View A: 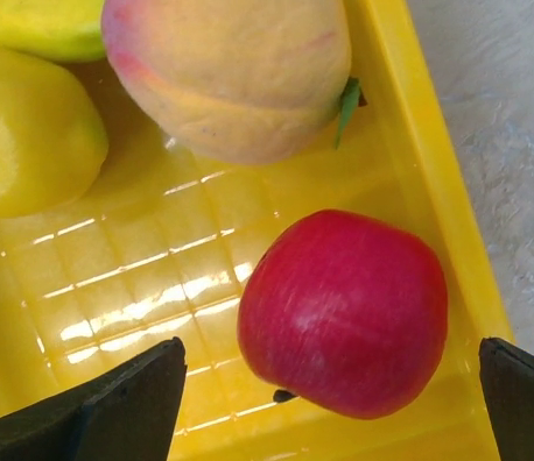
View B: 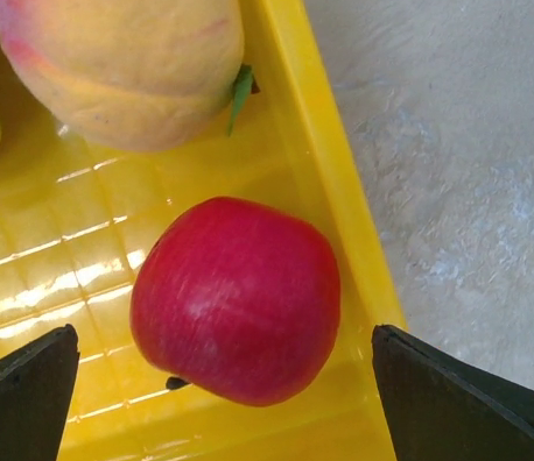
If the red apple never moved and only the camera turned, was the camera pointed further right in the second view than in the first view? yes
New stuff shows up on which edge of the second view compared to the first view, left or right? right
